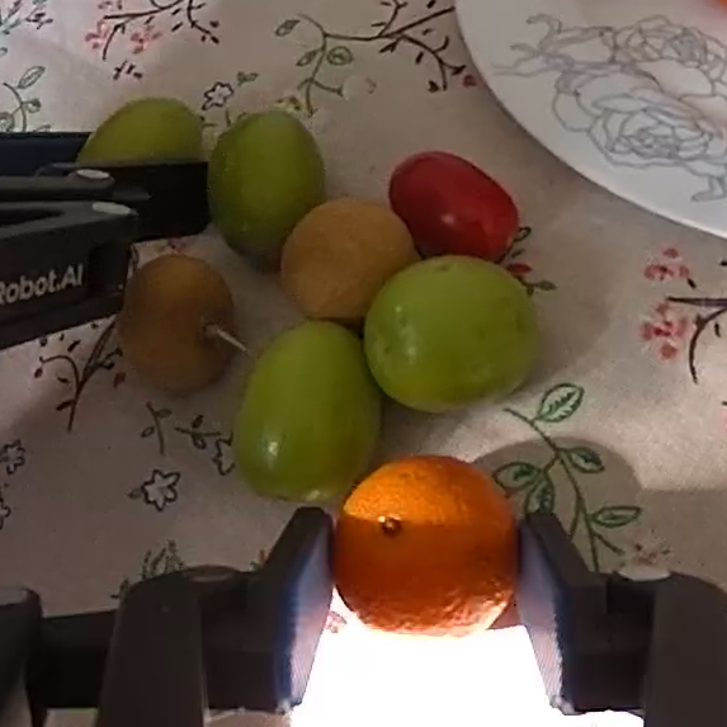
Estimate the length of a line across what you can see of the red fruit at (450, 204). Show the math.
Physical size ≈ 2.7 cm
Edge pixels: (390, 200), (516, 210)
Apparent size = √((516 - 390)² + (210 - 200)²) = 126 px
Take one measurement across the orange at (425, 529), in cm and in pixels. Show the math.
Physical size ≈ 2.6 cm
Edge pixels: (425, 456), (425, 633)
Apparent size = 633 - 456 = 177 px
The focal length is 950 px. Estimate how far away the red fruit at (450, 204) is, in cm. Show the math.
Distance = focal length · physical size / apparent size = 950 · 2.7 / 126 = 20.4 cm
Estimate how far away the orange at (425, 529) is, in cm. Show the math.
Distance = focal length · physical size / apparent size = 950 · 2.6 / 177 = 14.0 cm
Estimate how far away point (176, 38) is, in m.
0.272
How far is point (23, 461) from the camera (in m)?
0.213
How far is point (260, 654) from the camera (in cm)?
9.2
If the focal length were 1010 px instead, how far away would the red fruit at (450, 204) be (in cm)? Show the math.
Distance = focal length · physical size / apparent size = 1010 · 2.7 / 126 = 21.6 cm
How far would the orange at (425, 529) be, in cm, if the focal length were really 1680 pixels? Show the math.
Distance = focal length · physical size / apparent size = 1680 · 2.6 / 177 = 24.7 cm
